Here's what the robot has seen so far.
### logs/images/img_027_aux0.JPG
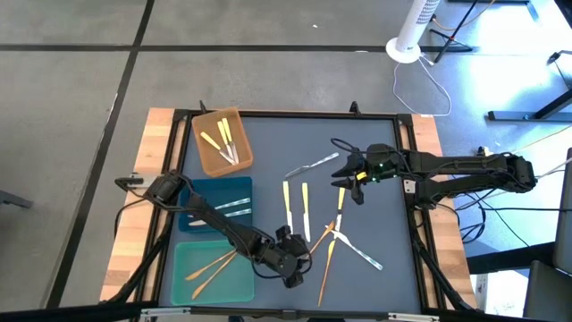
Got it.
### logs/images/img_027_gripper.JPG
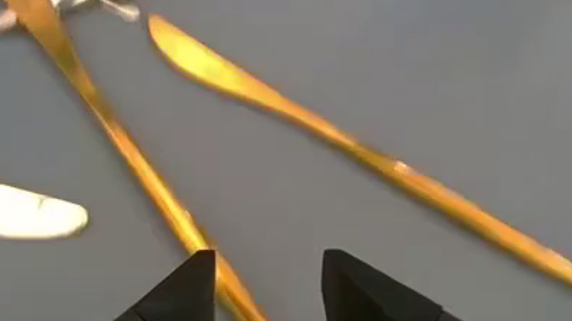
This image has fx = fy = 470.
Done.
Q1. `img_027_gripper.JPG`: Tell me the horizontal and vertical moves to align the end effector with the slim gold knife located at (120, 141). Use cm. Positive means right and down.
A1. -4.7, -1.4

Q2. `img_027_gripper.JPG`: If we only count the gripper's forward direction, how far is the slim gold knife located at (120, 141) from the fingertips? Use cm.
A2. 6.5

